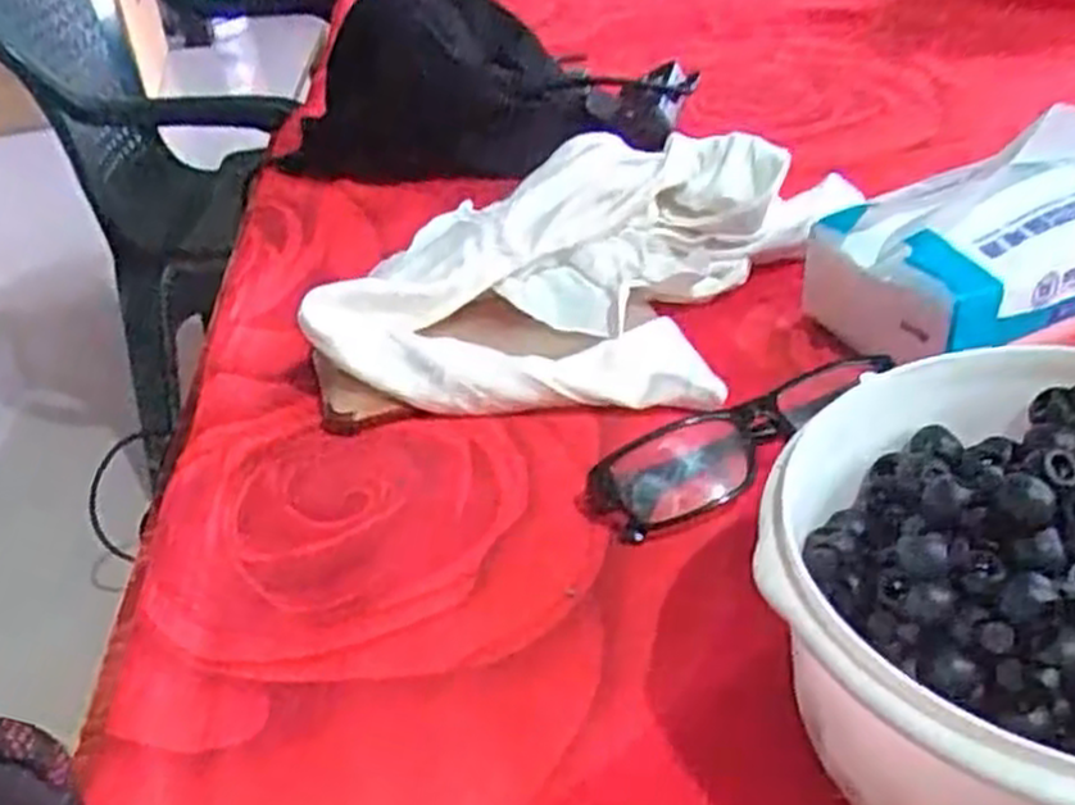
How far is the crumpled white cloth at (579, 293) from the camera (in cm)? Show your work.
Endpoints: (298, 321), (862, 197)
True span ≈ 28.3 cm
Apparent span = √((862 − 298)² + (321 − 197)²) = 577 px
Focal length ≈ 1010 px
Depth = focal length × true span ÷ apparent span = 1010 × 28.3 ÷ 577 = 49.5 cm
